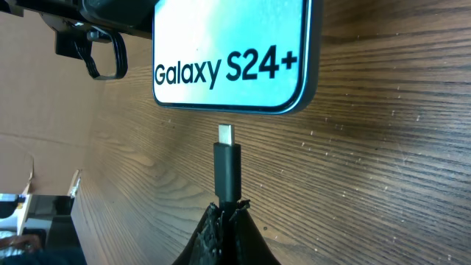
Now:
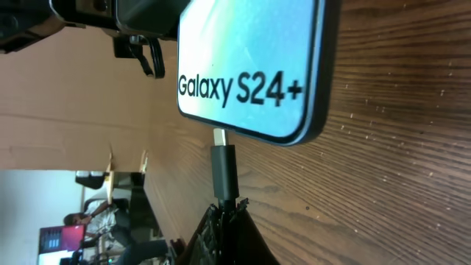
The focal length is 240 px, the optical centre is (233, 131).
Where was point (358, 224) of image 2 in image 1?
[317, 243]
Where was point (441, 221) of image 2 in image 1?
[397, 233]
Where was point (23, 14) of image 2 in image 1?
out of view
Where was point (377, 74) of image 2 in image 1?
[335, 95]
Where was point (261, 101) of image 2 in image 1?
[254, 76]
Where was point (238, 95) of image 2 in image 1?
[228, 74]
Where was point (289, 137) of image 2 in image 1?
moved
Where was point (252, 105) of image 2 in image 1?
[244, 81]
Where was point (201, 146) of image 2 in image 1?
[148, 165]
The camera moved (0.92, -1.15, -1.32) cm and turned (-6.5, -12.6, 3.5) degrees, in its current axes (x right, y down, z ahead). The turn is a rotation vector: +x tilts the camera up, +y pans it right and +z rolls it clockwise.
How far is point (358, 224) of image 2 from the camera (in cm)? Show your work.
In image 1: (317, 243)
Lens distortion: small
Without the rotation = (317, 243) rotated by (6.5, 12.6, -3.5) degrees = (383, 214)
Disparity in x = 383 − 358 = 25 px
Pixels from centre = 383 − 233 = 150 px
Depth = (focal length × move right − pixels from centre × move ahead) ÷ disparity = (240 × 0.92 − 150 × (-1.32)) ÷ 25 = (220.8 − (-198)) ÷ 25 = 418.8 ÷ 25 = 16.8 cm
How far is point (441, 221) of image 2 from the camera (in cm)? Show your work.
In image 1: (397, 233)
Lens distortion: small
Without the rotation = (397, 233) rotated by (6.5, 12.6, -3.5) degrees = (486, 206)
Disparity in x = 486 − 441 = 45 px
Pixels from centre = 486 − 233 = 253 px
Depth = (focal length × move right − pixels from centre × move ahead) ÷ disparity = (240 × 0.92 − 253 × (-1.32)) ÷ 45 = (220.8 − (-333.96)) ÷ 45 = 554.76 ÷ 45 = 12.3 cm
